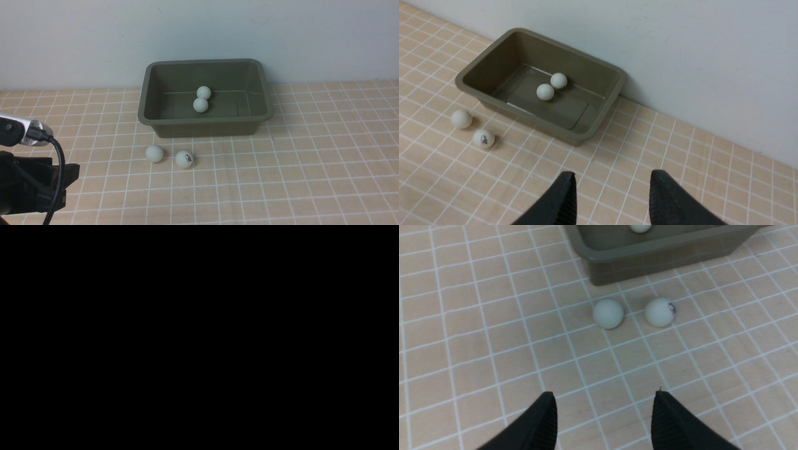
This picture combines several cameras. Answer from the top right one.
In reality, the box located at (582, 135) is 30.4 centimetres wide.
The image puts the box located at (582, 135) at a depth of 52.3 centimetres.
